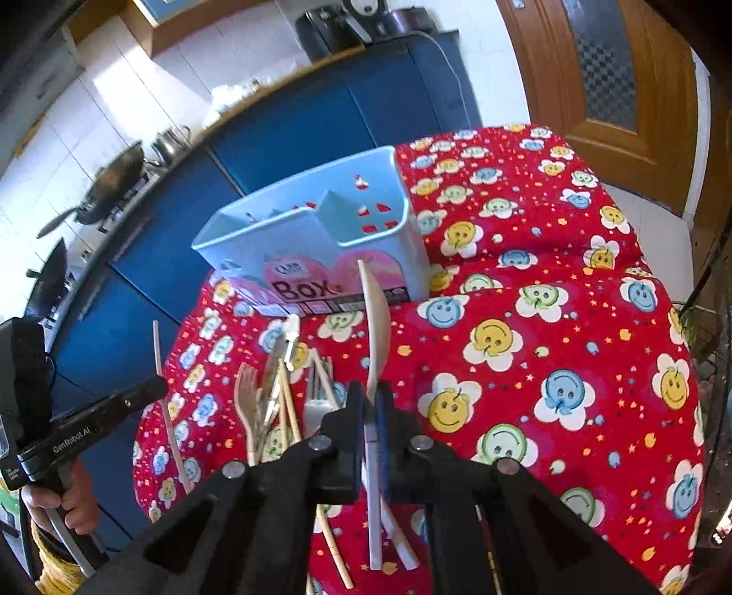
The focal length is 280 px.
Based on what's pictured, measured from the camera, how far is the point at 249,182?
25.28 inches

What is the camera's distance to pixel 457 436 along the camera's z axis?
14.9cm

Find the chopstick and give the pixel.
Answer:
(169, 423)

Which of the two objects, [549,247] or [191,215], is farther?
[191,215]

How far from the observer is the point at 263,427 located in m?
0.209

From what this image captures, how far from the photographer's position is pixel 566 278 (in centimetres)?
17.9

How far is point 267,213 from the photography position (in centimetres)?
24.5

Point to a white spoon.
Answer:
(378,316)

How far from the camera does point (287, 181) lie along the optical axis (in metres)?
0.212

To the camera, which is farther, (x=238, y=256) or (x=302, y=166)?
(x=302, y=166)

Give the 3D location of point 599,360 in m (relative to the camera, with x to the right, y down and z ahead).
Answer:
(0.146, 0.027, 0.130)

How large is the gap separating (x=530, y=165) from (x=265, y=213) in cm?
30.7

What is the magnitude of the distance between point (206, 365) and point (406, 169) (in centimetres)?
36.8

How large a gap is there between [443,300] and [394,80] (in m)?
1.006

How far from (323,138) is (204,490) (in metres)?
0.887

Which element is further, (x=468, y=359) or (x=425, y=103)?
(x=425, y=103)

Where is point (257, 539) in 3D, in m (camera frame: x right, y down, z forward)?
(-0.022, 0.045, 0.041)

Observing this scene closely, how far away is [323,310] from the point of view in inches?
10.01

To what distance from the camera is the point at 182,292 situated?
0.643 m

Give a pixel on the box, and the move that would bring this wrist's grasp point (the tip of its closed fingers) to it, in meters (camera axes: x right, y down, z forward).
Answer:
[311,229], offset (-0.037, -0.094, 0.045)
